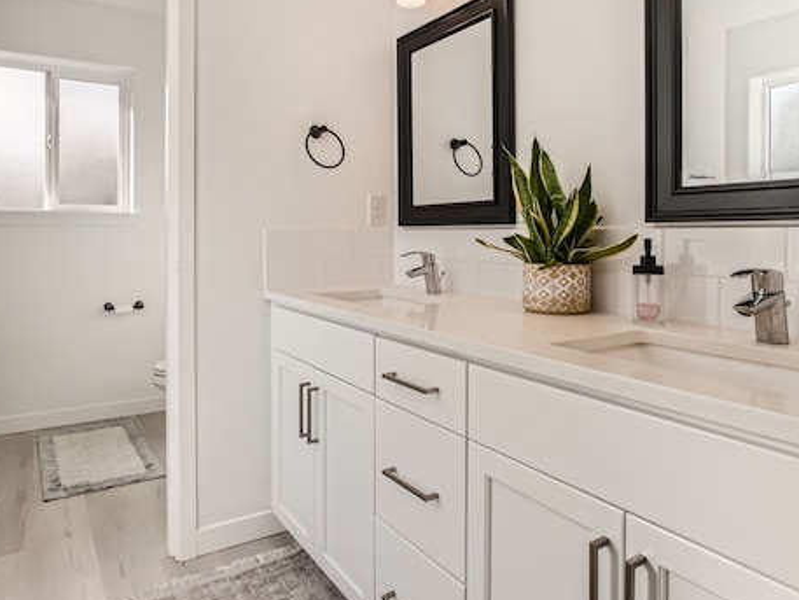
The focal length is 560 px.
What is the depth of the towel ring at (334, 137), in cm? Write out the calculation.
Opposite edges: (325, 125), (325, 169)
Actual size ≈ 16.7 cm
Size in the image = 169 - 125 = 44 px
Distance = focal length · actual size / size in the image = 560 · 16.7 / 44 = 212.5 cm
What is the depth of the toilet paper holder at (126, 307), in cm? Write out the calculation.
Opposite edges: (102, 308), (145, 305)
Actual size ≈ 24.6 cm
Size in the image = √((145 - 102)² + (308 - 305)²) = 43 px
Distance = focal length · actual size / size in the image = 560 · 24.6 / 43 = 320.4 cm
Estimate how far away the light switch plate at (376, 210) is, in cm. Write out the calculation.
Opposite edges: (377, 194), (376, 226)
Actual size ≈ 12.5 cm
Size in the image = √((377 - 376)² + (226 - 194)²) = 32 px
Distance = focal length · actual size / size in the image = 560 · 12.5 / 32 = 218.8 cm
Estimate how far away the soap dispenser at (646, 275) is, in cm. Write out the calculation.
Opposite edges: (648, 237), (648, 323)
Actual size ≈ 19.8 cm
Size in the image = 323 - 237 = 86 px
Distance = focal length · actual size / size in the image = 560 · 19.8 / 86 = 128.9 cm
